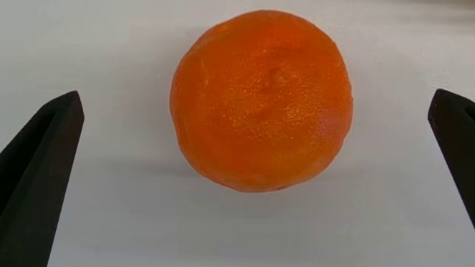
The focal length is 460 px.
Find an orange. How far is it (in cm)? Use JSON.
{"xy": [261, 101], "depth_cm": 16.4}
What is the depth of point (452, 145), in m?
0.12
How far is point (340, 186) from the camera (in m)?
0.24
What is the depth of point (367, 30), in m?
0.23
